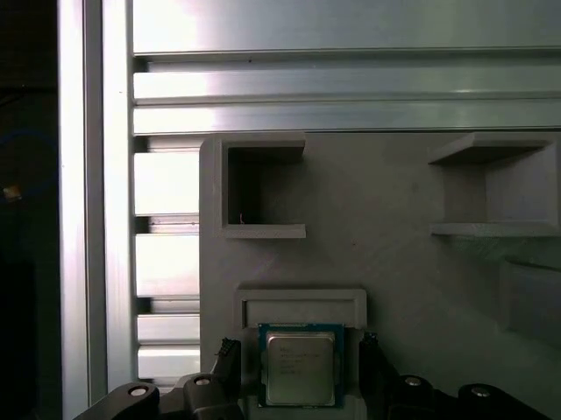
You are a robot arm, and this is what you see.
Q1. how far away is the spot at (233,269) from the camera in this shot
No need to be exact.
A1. 0.16 m

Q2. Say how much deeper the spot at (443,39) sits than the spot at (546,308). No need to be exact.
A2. 0.03 m

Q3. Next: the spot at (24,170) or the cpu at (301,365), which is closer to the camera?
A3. the cpu at (301,365)

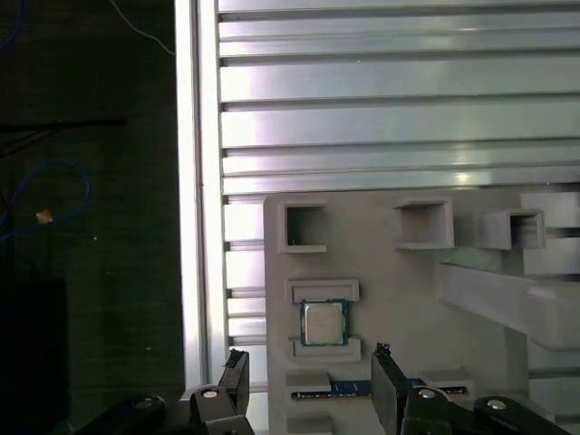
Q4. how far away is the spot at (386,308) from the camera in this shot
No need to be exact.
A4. 0.30 m

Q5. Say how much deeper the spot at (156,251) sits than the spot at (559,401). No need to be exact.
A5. 0.85 m

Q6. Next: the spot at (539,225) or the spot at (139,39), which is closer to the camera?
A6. the spot at (539,225)

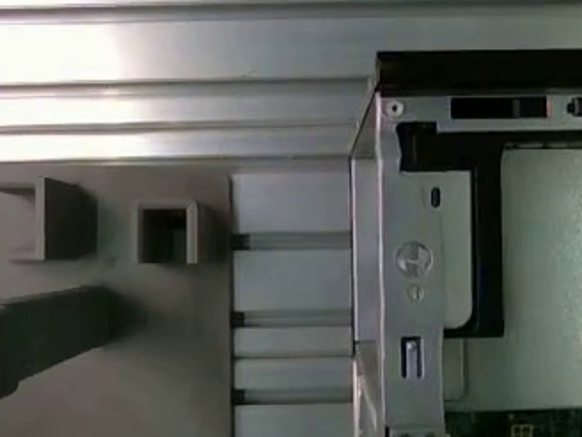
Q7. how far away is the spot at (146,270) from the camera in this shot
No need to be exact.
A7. 0.36 m

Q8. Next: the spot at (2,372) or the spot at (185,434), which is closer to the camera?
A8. the spot at (2,372)

